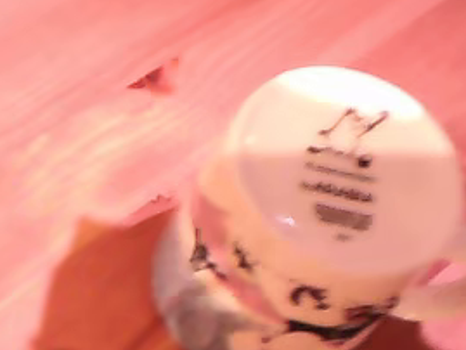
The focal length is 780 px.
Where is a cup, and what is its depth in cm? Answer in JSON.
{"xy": [309, 233], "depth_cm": 21.4}
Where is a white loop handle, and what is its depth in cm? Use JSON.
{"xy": [453, 298], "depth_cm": 25.5}
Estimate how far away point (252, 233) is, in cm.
21.8
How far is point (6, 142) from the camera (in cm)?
30.7
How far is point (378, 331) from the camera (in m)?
0.302
